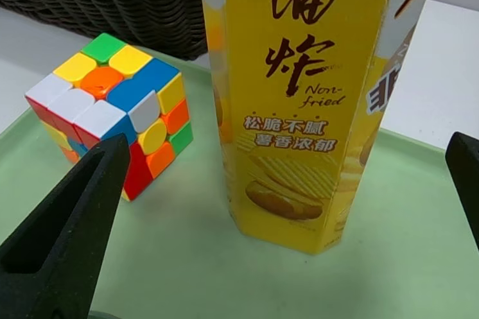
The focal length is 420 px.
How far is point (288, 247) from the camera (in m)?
0.210
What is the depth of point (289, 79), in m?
0.117
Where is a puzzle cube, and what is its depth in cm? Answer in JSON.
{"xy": [111, 93], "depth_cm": 20.1}
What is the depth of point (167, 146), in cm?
23.2
